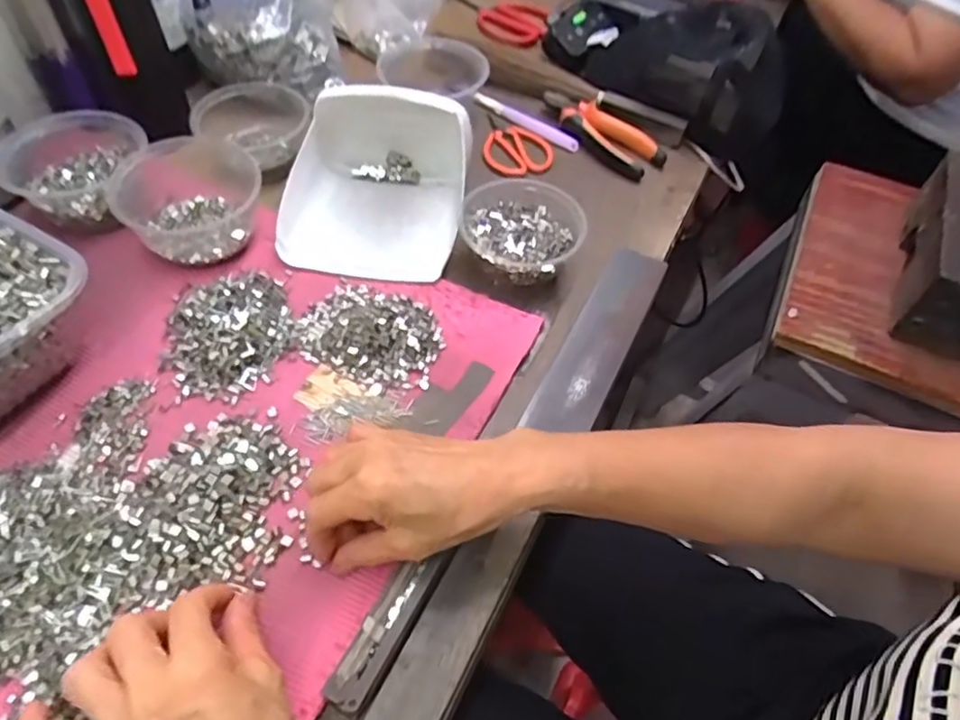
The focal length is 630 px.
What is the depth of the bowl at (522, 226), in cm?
54.9
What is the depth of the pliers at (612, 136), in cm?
68.5
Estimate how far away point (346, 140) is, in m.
0.517
